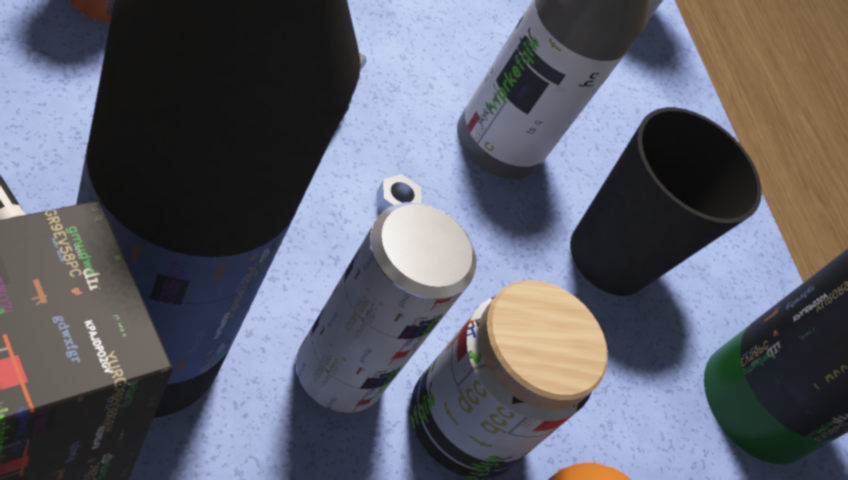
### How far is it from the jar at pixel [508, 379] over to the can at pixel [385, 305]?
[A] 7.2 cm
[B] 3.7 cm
A

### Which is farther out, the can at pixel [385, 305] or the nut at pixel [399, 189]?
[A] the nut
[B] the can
A

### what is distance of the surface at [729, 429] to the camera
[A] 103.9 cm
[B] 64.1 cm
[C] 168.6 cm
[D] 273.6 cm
B

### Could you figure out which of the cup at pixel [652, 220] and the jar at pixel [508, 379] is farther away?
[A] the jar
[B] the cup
B

